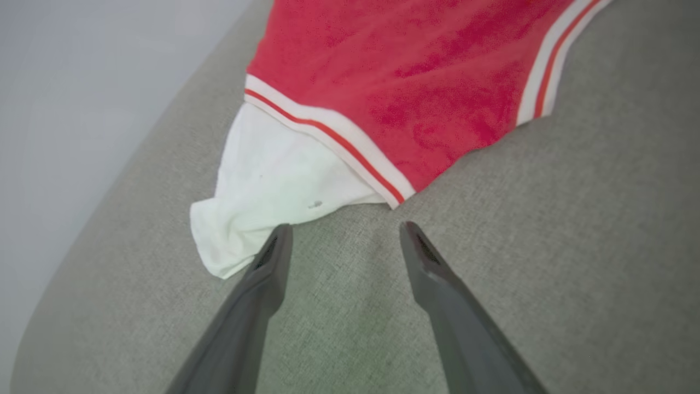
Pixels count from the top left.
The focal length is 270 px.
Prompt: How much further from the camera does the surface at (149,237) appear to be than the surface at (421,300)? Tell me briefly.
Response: About 0.134 m further away.

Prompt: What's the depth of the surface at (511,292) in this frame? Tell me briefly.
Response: Its depth is about 0.128 m.

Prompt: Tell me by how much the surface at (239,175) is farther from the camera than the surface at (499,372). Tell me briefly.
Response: Estimated 0.121 m.

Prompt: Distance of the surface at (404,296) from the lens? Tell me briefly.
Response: Somewhere near 0.140 m.

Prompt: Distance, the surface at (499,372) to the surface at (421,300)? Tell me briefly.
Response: Close to 0.032 m.

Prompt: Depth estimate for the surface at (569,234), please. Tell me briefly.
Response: The depth is 0.129 m.

